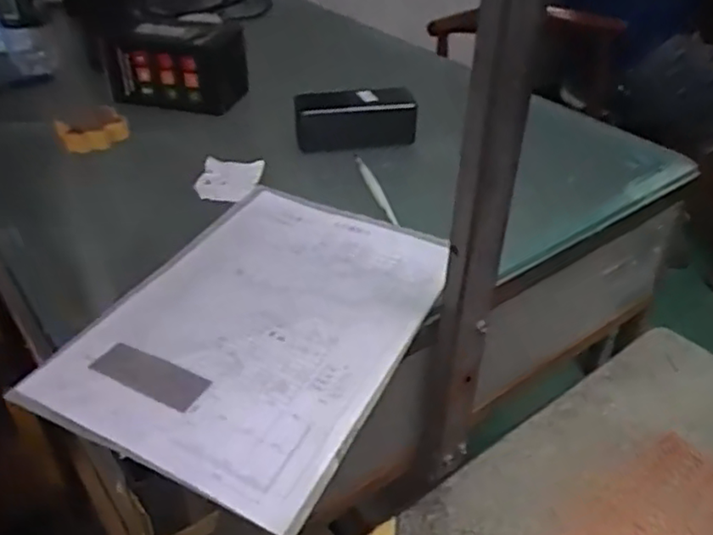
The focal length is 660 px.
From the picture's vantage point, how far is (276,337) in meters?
0.489

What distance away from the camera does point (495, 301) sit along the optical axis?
22.56 inches

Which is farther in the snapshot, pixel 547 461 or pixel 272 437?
pixel 547 461

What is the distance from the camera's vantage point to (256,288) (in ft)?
1.750

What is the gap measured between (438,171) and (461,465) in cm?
32.8

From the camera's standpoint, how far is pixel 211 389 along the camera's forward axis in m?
0.448

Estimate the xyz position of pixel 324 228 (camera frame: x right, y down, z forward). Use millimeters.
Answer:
(-29, -36, 598)

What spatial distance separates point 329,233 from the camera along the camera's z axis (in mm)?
593

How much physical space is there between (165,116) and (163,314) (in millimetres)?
374

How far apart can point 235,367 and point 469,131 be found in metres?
0.227

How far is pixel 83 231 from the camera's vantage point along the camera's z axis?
0.773m

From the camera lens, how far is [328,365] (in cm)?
47.0

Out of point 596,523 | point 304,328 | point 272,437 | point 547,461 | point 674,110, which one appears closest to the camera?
point 272,437

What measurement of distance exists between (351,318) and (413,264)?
0.290 ft

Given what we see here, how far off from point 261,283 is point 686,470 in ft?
1.578

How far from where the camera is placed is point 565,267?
630 millimetres

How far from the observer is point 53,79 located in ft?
2.966

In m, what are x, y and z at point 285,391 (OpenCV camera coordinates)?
(-0.048, 0.085, 0.453)

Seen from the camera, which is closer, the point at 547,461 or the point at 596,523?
the point at 596,523

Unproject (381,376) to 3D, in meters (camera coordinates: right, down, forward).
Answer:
(0.017, 0.076, 0.461)

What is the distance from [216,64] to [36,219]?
0.284 metres

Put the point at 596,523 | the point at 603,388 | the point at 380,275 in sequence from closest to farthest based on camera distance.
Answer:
the point at 380,275 → the point at 596,523 → the point at 603,388

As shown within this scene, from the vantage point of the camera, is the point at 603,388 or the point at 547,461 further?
the point at 603,388
